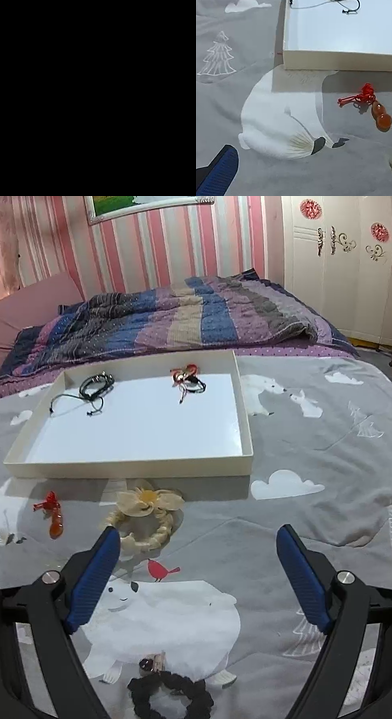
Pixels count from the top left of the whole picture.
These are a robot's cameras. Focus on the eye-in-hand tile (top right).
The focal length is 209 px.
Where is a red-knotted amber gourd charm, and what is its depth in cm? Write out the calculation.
Pixel: (378, 114)
Edges: (375, 100), (387, 131)
Size in the image = √((387 − 375)² + (131 − 100)²) = 33 px
Real size ≈ 3.7 cm
Distance = focal length × real size ÷ size in the image = 209 × 3.7 ÷ 33 = 23.4 cm
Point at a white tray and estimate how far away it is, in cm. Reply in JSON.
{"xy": [386, 67], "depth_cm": 25.6}
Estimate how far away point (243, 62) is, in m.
0.25
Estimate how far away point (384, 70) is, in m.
0.26
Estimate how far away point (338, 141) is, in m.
0.20
